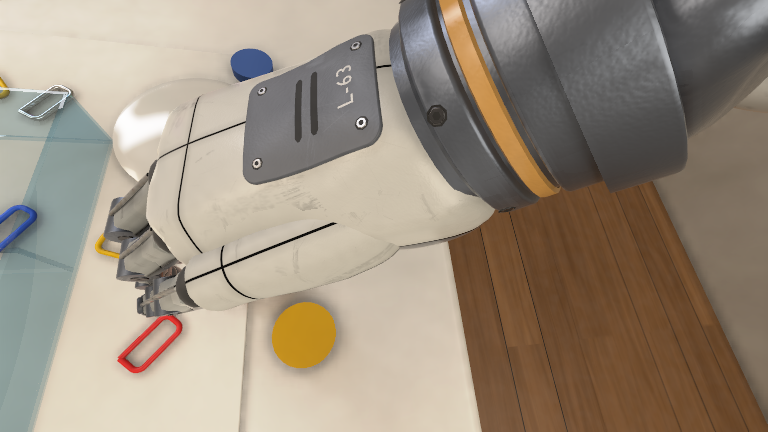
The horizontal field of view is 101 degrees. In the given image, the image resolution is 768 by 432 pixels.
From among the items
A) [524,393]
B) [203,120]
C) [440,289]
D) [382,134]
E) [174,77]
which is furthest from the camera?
[524,393]

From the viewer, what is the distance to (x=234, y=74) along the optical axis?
0.304 meters

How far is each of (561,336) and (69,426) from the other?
4.001ft

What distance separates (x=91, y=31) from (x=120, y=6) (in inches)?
1.64

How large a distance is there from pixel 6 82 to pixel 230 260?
0.337 meters

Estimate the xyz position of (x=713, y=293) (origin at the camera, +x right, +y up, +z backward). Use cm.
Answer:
(130.4, -30.7, -125.4)

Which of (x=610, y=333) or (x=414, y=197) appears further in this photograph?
(x=610, y=333)

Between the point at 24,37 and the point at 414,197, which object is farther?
the point at 24,37

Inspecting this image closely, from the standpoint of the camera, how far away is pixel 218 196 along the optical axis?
8.6 centimetres

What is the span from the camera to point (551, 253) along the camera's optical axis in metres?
1.198

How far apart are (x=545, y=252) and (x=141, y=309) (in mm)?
1277

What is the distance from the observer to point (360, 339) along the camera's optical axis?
240mm

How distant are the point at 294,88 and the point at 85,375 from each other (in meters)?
0.235

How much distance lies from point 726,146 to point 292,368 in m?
1.737

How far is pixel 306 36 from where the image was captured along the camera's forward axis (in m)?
0.352

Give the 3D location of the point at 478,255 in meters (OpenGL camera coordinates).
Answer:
(0.337, -0.141, -1.129)

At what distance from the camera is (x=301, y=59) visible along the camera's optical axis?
0.337m

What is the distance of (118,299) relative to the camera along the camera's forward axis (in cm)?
21.5

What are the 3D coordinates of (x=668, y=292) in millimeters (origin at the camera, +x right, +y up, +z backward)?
(1115, -300, -1242)

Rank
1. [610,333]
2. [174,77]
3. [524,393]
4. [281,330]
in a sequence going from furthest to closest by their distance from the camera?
[610,333]
[524,393]
[174,77]
[281,330]

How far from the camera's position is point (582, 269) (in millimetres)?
1199

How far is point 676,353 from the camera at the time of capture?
3.746 ft

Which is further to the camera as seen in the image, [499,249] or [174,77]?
[499,249]
